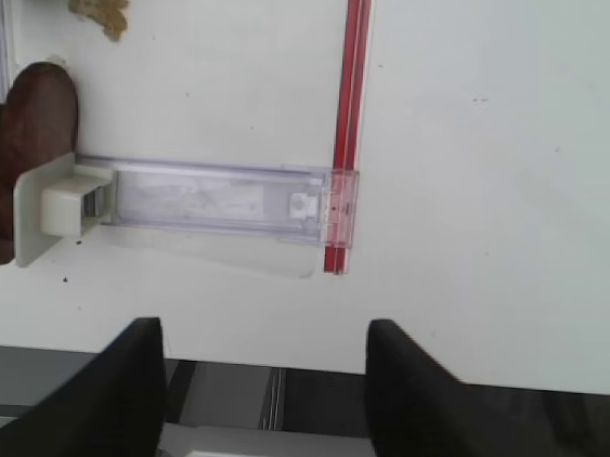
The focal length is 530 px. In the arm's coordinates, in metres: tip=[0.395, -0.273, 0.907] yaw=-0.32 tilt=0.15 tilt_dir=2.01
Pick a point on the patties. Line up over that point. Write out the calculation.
Patties: pixel (9, 165)
Spot straight below the gripper: (293, 203)
Gap right in the image ≈ -0.107 m
Gap up in the image ≈ 0.026 m
Image right, in the arm's axes = (cos(yaw), sin(yaw)) = (cos(-0.32), sin(-0.32)) = (0.949, -0.315)
Image up, in the arm's axes = (-sin(yaw), cos(yaw)) = (0.315, 0.949)
Move = gap right · image right + gap up · image up = -0.107 · (0.949, -0.315) + 0.026 · (0.315, 0.949) = (-0.093, 0.058) m
New position = tip + move = (0.395, -0.273) + (-0.093, 0.058) = (0.302, -0.215) m
Distance to move = √((-0.093)² + 0.058²) = 0.110 m
Lined up before the move (within 0.02 m)? 0.110 ≥ 0.02, so no
